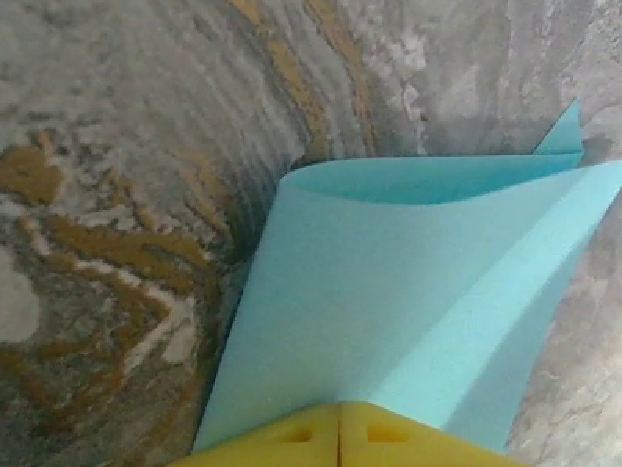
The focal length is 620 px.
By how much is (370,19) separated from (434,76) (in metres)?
0.016

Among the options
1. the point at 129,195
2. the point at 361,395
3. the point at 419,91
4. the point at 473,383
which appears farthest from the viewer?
the point at 473,383

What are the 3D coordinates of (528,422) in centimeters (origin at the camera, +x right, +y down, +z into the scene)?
(6.1, 5.2, 17.1)

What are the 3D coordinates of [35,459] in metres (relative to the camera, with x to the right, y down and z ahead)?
(-0.026, 0.022, 0.060)

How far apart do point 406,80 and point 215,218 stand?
0.030 metres

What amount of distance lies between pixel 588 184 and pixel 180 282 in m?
0.096

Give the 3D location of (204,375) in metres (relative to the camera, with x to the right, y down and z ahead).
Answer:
(-0.012, 0.016, 0.071)

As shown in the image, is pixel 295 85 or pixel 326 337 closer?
pixel 295 85

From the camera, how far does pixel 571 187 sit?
0.394 feet

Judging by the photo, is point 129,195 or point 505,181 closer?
point 129,195

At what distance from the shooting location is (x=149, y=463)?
71 mm

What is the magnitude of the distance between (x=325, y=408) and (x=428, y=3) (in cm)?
5.6

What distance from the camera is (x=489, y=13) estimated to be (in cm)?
8.0

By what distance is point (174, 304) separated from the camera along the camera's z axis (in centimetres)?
6.4

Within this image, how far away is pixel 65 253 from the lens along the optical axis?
5.3cm

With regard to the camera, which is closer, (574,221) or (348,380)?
(348,380)

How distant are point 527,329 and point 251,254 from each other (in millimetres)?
89

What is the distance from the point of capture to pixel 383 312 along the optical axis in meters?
0.092

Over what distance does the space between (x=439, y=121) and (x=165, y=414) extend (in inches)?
1.99

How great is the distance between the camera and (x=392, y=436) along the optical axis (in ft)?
0.263

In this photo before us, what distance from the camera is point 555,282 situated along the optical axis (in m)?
0.138

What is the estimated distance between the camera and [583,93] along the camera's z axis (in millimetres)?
110

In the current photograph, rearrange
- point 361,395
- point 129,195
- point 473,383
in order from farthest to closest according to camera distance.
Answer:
1. point 473,383
2. point 361,395
3. point 129,195
